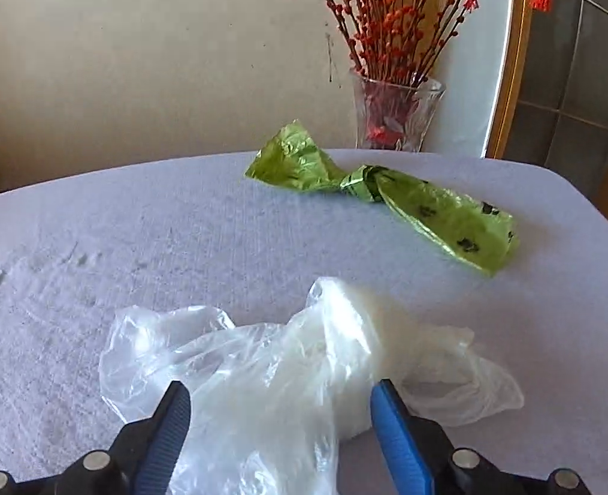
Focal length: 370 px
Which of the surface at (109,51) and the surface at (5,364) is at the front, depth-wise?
The surface at (5,364).
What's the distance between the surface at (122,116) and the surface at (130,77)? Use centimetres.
Approx. 10.0 cm.
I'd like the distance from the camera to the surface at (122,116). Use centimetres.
Approx. 74.5 cm.
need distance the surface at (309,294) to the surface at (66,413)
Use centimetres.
Approx. 12.8 cm.
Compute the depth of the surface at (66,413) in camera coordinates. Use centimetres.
Approx. 12.6 cm.
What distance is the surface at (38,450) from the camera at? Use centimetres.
Approx. 10.9 cm.
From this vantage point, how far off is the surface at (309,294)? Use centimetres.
Approx. 17.5 cm.
